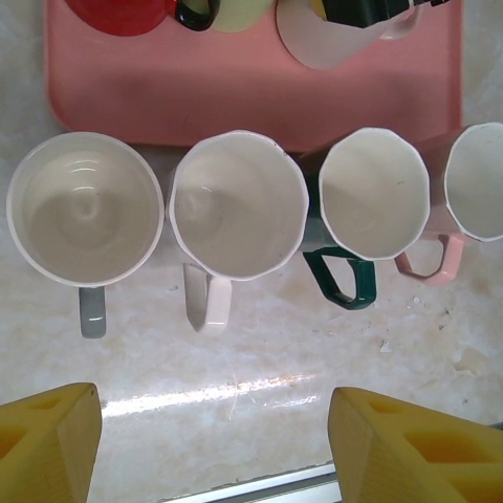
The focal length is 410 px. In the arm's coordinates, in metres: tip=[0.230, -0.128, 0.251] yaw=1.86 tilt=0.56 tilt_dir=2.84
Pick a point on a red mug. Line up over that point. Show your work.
Red mug: at (125, 18)
Where the gripper would land: (113, 299)
Gap right in the picture ≈ 0.003 m
Gap up in the picture ≈ 0.203 m
Picture right, in the arm's axes = (cos(yaw), sin(yaw)) = (cos(1.86), sin(1.86)) = (-0.285, 0.958)
Picture up, in the arm's axes = (-sin(yaw), cos(yaw)) = (-0.958, -0.285)
Move = gap right × picture right + gap up × picture up = 0.003 × (-0.285, 0.958) + 0.203 × (-0.958, -0.285) = (-0.195, -0.055) m
Goal = tip + move = (0.230, -0.128) + (-0.195, -0.055) = (0.035, -0.183) m
Distance to move = √((-0.195)² + (-0.055)²) = 0.203 m
Lined up already (within 0.02 m)? 0.203 ≥ 0.02, so no
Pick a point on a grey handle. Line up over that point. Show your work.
Grey handle: at (91, 298)
Where the gripper would land: (113, 299)
Gap right in the picture ≈ -0.021 m
Gap up in the picture ≈ 0.010 m
Picture right, in the arm's axes = (cos(yaw), sin(yaw)) = (cos(1.86), sin(1.86)) = (-0.285, 0.958)
Picture up, in the arm's axes = (-sin(yaw), cos(yaw)) = (-0.958, -0.285)
Move = gap right × picture right + gap up × picture up = -0.021 × (-0.285, 0.958) + 0.010 × (-0.958, -0.285) = (-0.004, -0.023) m
Goal = tip + move = (0.230, -0.128) + (-0.004, -0.023) = (0.226, -0.151) m
Distance to move = √((-0.004)² + (-0.023)²) = 0.023 m
Lined up already (within 0.02 m)? 0.023 ≥ 0.02, so no
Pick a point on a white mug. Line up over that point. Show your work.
White mug: at (85, 198)
Where the gripper would land: (113, 299)
Gap right in the picture ≈ -0.022 m
Gap up in the picture ≈ 0.076 m
Picture right, in the arm's axes = (cos(yaw), sin(yaw)) = (cos(1.86), sin(1.86)) = (-0.285, 0.958)
Picture up, in the arm's axes = (-sin(yaw), cos(yaw)) = (-0.958, -0.285)
Move = gap right × picture right + gap up × picture up = -0.022 × (-0.285, 0.958) + 0.076 × (-0.958, -0.285) = (-0.067, -0.043) m
Goal = tip + move = (0.230, -0.128) + (-0.067, -0.043) = (0.163, -0.171) m
Distance to move = √((-0.067)² + (-0.043)²) = 0.080 m
Lined up already (within 0.02 m)? 0.080 ≥ 0.02, so no
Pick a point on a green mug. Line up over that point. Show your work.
Green mug: at (318, 245)
Where the gripper would land: (113, 299)
Gap right in the picture ≈ 0.126 m
Gap up in the picture ≈ 0.041 m
Picture right, in the arm's axes = (cos(yaw), sin(yaw)) = (cos(1.86), sin(1.86)) = (-0.285, 0.958)
Picture up, in the arm's axes = (-sin(yaw), cos(yaw)) = (-0.958, -0.285)
Move = gap right × picture right + gap up × picture up = 0.126 × (-0.285, 0.958) + 0.041 × (-0.958, -0.285) = (-0.075, 0.109) m
Goal = tip + move = (0.230, -0.128) + (-0.075, 0.109) = (0.155, -0.019) m
Distance to move = √((-0.075)² + 0.109²) = 0.132 m
Lined up already (within 0.02 m)? 0.132 ≥ 0.02, so no
